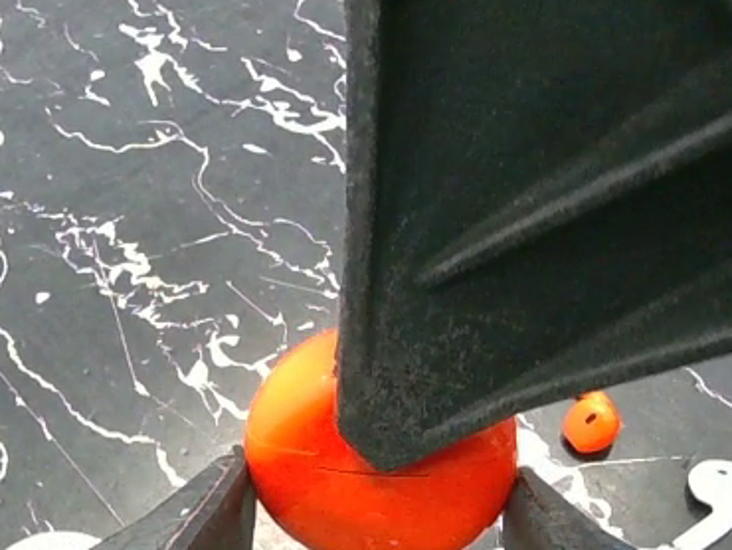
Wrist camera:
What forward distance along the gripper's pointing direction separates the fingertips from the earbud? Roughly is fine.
6 cm.
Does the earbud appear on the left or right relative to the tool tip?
Right.
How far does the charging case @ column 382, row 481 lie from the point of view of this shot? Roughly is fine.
13 cm.
